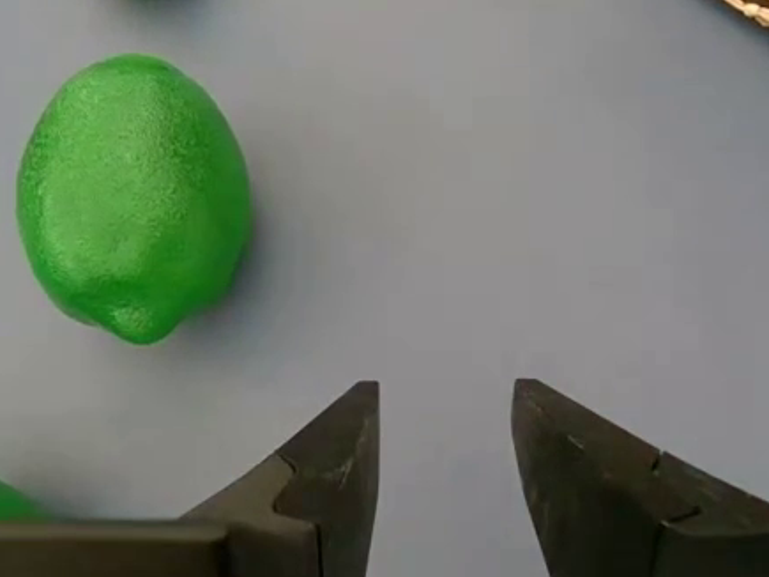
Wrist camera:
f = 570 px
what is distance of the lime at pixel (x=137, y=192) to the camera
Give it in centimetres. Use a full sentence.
Relative to the camera, the lime at pixel (x=137, y=192) sits at a depth of 15.3 centimetres.

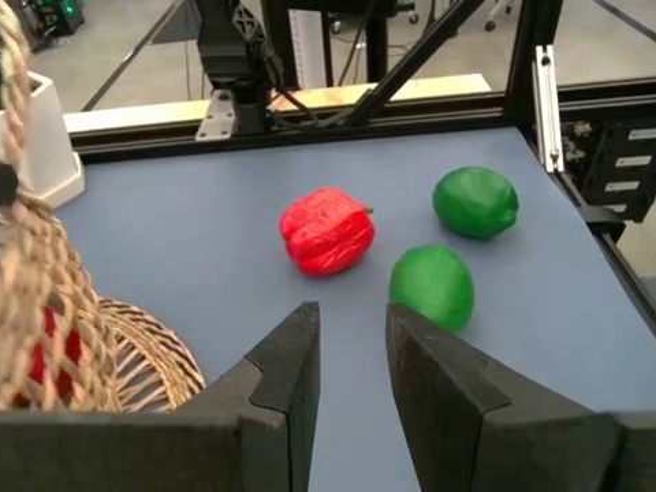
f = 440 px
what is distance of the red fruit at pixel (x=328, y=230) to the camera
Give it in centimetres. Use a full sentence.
Relative to the camera, the red fruit at pixel (x=328, y=230) sits at a depth of 40.1 centimetres.

